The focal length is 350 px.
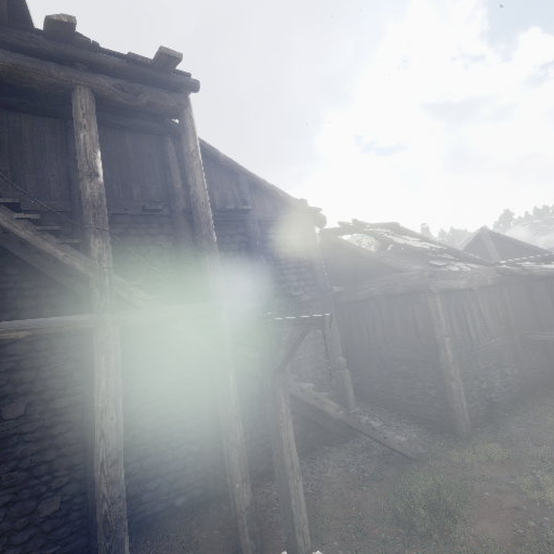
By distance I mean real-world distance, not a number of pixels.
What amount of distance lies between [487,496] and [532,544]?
1.62 meters

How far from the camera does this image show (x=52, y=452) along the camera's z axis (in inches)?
292

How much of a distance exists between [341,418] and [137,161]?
346 inches

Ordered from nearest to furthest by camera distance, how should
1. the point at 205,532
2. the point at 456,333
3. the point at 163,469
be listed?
the point at 205,532
the point at 163,469
the point at 456,333

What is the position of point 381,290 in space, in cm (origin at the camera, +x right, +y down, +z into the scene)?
(417, 50, 1398)

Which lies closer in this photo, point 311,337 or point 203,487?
point 203,487

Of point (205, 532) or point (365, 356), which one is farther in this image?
point (365, 356)

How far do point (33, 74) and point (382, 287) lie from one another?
493 inches

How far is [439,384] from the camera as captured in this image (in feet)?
39.5

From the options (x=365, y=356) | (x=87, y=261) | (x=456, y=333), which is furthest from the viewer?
(x=365, y=356)

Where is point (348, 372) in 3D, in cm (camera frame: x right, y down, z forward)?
(192, 254, 950)

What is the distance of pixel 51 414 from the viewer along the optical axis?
7.51m

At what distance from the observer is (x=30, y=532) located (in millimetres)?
7013

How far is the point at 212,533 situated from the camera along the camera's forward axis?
7.95 metres

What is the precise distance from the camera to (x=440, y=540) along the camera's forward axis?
7182 mm

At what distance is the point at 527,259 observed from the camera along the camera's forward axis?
690 inches

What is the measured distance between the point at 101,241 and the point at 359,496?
8522 mm

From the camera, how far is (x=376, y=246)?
34758mm

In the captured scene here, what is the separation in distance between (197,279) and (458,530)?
8.19 metres

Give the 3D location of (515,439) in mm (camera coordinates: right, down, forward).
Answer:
(7213, 4890, 10911)

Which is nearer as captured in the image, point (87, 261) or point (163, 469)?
point (87, 261)

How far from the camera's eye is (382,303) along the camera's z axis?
13991 mm

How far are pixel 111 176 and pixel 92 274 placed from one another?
3808 millimetres
